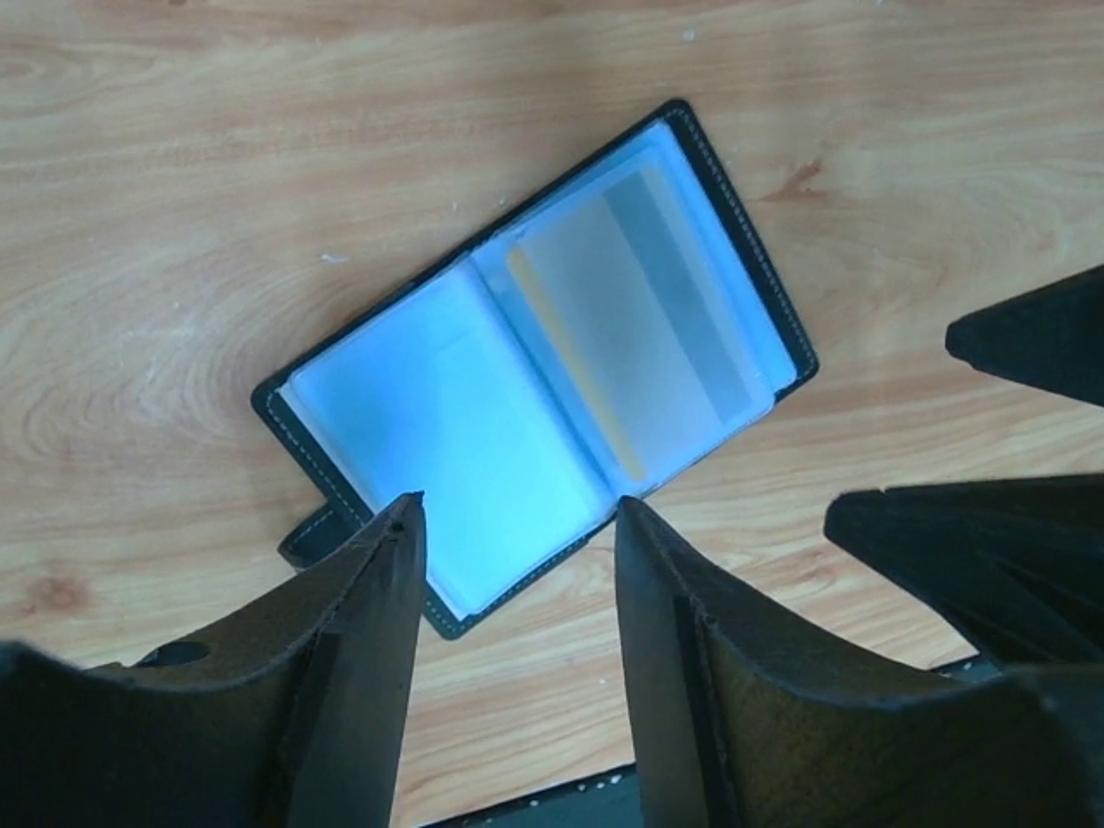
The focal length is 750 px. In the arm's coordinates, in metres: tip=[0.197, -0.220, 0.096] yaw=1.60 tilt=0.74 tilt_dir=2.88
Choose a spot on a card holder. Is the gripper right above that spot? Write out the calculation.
Card holder: at (478, 266)
Spot straight below the gripper: (452, 431)
Offset right in the picture ≈ 0.007 m
Offset up in the picture ≈ 0.049 m
Picture right, in the arm's axes = (cos(yaw), sin(yaw)) = (cos(1.60), sin(1.60)) = (-0.029, 1.000)
Picture up, in the arm's axes = (-sin(yaw), cos(yaw)) = (-1.000, -0.029)
Move = offset right × picture right + offset up × picture up = 0.007 × (-0.029, 1.000) + 0.049 × (-1.000, -0.029) = (-0.049, 0.006) m
Goal = tip + move = (0.197, -0.220) + (-0.049, 0.006) = (0.148, -0.214) m
Length of the move = √((-0.049)² + 0.006²) = 0.049 m
Lined up (within 0.02 m)? 0.049 ≥ 0.02, so no
